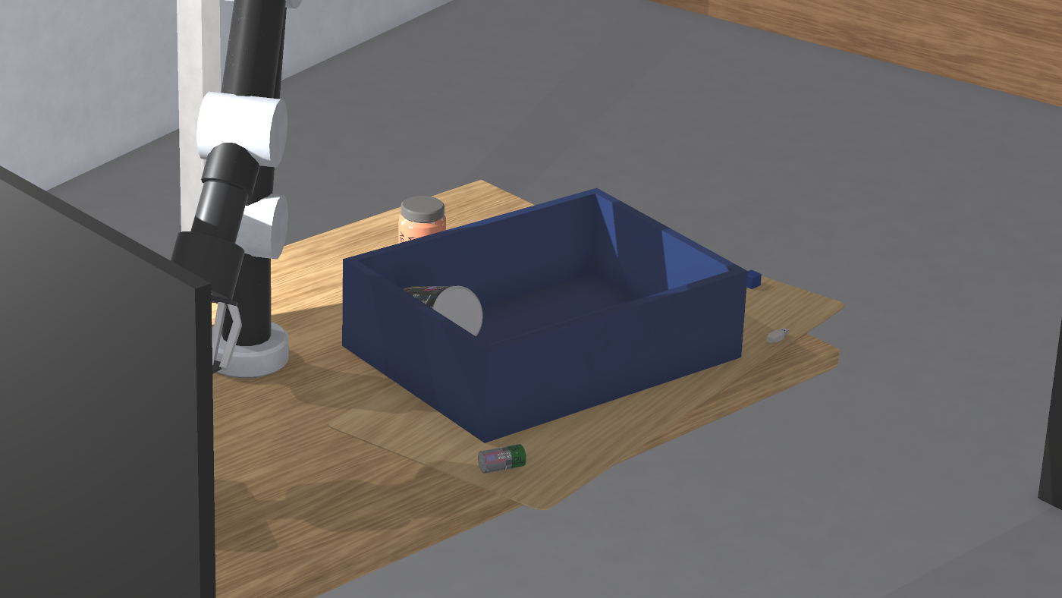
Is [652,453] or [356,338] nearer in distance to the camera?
[356,338]

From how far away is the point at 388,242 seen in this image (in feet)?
12.507

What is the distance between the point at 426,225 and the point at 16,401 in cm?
71.4

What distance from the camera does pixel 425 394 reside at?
3.399 metres

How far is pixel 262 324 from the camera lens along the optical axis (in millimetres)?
3443

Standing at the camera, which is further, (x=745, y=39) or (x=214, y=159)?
(x=745, y=39)

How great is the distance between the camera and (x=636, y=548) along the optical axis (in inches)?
192.53

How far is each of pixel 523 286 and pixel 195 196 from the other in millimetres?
1295

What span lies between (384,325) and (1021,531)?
191.0 cm

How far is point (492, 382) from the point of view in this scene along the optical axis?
328.9cm

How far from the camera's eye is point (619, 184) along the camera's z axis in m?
6.289

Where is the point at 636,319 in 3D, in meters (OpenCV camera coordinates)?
(0.126, 0.024, 3.397)

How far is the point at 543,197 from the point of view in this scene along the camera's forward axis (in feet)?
20.378

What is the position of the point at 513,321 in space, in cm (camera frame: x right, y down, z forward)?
(-2.2, 2.9, 360.2)

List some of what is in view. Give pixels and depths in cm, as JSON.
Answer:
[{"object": "battery", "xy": [501, 458], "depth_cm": 324.6}]

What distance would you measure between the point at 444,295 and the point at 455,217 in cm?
47.6

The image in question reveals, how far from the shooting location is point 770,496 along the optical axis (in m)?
5.068

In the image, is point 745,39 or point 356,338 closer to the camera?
point 356,338
